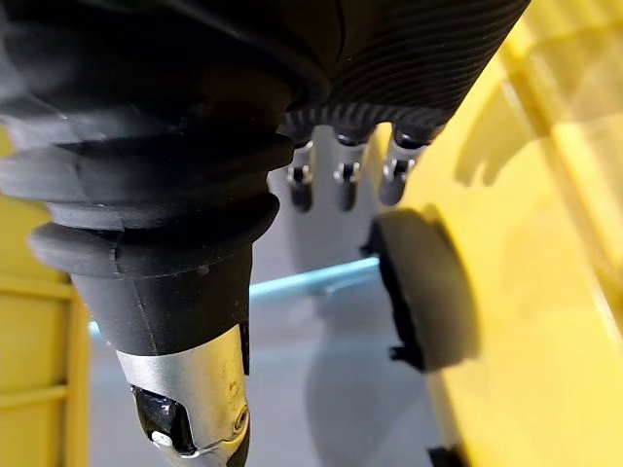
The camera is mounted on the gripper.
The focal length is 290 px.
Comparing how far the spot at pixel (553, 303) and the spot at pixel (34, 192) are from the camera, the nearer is the spot at pixel (34, 192).
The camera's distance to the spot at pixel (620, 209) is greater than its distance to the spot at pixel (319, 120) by 3.3 centimeters.
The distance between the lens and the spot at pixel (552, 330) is 16.9 centimeters.
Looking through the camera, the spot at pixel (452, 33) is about 7.2 centimeters away.
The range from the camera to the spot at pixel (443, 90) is 9.3 centimeters.
